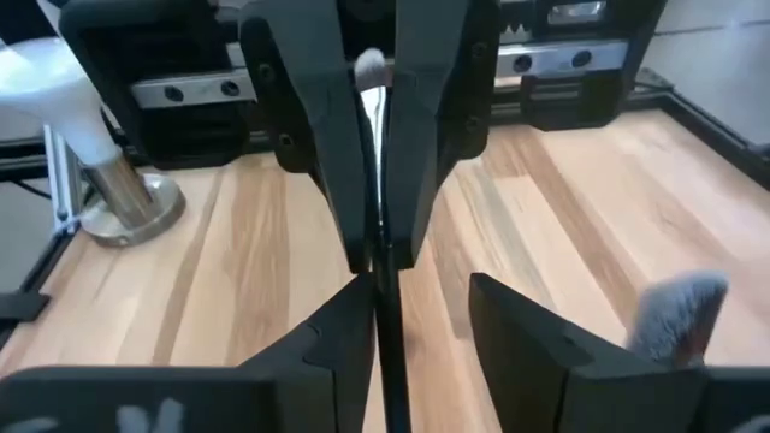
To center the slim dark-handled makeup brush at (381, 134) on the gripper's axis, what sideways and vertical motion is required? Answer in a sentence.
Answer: To line the gripper up with the slim dark-handled makeup brush at (381, 134) in its own frame, it should move 1.2cm left and 4.0cm up.
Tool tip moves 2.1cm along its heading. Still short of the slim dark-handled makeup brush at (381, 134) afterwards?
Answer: No.
